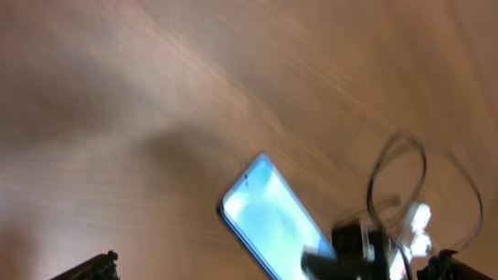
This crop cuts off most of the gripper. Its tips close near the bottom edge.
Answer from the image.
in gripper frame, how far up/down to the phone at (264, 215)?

Down by 3 in

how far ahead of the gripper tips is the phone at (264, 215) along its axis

Roughly 5 in

